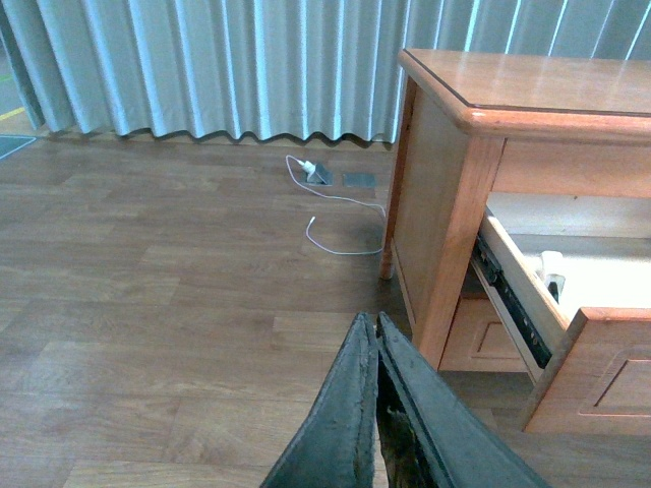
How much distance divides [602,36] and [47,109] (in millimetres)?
2123

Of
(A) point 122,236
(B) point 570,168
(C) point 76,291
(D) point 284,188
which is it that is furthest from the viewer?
(D) point 284,188

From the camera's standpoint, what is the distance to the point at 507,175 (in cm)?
42.7

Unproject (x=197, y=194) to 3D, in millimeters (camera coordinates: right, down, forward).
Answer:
(-419, -181, 1335)

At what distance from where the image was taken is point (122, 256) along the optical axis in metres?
1.036

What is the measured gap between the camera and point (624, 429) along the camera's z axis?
1.145 feet

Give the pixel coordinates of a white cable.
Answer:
[309, 236]

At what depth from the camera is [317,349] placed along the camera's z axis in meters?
0.804

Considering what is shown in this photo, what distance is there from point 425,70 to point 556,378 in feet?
1.334

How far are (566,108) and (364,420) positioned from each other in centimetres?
42.8

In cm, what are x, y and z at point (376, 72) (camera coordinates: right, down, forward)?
(20.1, -68.8, 156.9)

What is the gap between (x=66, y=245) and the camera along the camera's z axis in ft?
3.491

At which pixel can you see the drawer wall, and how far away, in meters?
[527, 282], 0.375 meters

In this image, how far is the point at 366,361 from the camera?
0.080 metres

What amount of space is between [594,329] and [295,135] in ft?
5.253

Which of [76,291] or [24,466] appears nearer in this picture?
[24,466]

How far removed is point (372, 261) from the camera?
105.0 cm

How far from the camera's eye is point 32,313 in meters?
0.855

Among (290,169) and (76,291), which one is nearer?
(76,291)
